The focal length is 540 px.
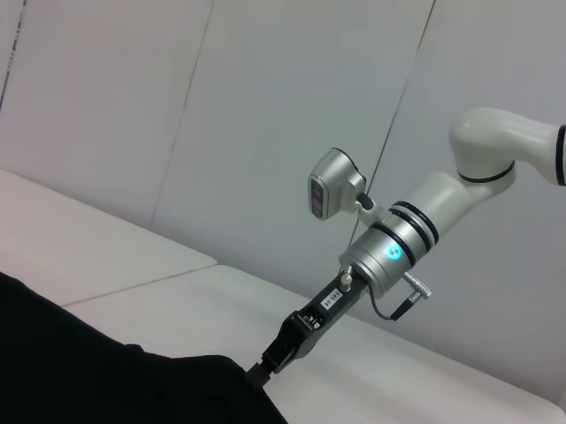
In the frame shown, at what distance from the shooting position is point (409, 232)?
0.521 m

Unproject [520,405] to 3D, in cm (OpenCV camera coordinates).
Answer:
(32.0, 25.1, 71.6)

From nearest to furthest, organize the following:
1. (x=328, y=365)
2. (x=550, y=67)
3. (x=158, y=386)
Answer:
1. (x=158, y=386)
2. (x=328, y=365)
3. (x=550, y=67)

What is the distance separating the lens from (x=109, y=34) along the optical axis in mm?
970

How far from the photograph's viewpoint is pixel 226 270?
0.893 metres

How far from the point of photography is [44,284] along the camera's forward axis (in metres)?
0.611

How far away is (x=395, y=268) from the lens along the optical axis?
0.514 m

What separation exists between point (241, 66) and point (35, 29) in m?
0.408

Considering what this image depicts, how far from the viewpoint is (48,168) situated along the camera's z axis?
3.364 ft

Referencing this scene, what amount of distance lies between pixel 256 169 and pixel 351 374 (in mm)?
407

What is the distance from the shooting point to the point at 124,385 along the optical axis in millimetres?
439

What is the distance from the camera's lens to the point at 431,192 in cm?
54.1

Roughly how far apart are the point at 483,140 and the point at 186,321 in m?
0.379

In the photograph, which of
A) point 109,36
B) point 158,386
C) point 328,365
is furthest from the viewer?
point 109,36

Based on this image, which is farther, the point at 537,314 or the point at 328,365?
the point at 537,314

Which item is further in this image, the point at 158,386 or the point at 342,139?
the point at 342,139

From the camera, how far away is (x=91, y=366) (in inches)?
17.91

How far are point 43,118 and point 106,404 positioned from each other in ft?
2.471

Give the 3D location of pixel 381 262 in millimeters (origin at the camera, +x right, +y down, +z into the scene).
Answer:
(99, 45, 508)

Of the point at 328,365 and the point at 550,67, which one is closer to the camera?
the point at 328,365

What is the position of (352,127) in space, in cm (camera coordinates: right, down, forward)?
(12.2, -14.2, 87.4)

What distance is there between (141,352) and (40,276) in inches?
8.03

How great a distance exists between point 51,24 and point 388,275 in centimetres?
82.0
